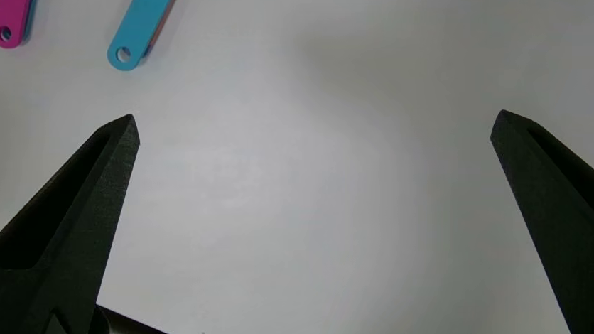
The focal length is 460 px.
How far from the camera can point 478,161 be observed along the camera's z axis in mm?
295

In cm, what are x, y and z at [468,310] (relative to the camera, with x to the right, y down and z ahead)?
(11.4, 9.5, 31.6)

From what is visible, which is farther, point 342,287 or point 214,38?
point 342,287

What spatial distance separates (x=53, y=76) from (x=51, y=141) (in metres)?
0.044

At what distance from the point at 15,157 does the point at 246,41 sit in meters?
0.178

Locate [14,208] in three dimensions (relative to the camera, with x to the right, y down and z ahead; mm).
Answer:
(-198, 29, 316)

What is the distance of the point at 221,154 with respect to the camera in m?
0.301

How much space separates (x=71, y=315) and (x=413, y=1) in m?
0.253

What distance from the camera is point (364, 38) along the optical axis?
0.929 ft

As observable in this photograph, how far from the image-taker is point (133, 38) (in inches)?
10.85

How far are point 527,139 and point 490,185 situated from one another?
202 millimetres

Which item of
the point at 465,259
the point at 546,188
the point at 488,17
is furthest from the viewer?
the point at 465,259

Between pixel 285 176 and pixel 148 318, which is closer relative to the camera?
pixel 285 176

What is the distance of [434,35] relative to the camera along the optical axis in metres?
0.281

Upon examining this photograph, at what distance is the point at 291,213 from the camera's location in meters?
0.307

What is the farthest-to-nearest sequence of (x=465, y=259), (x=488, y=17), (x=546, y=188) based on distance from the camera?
(x=465, y=259) → (x=488, y=17) → (x=546, y=188)

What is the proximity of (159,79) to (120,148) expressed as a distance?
7.14 inches

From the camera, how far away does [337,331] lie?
12.72 inches

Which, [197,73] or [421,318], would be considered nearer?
[197,73]

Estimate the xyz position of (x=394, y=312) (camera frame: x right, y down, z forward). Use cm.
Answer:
(6.5, 9.8, 31.8)

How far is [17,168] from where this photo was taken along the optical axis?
0.310 meters

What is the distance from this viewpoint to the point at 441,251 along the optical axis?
30.8 centimetres

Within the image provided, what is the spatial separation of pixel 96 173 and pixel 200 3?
0.202m
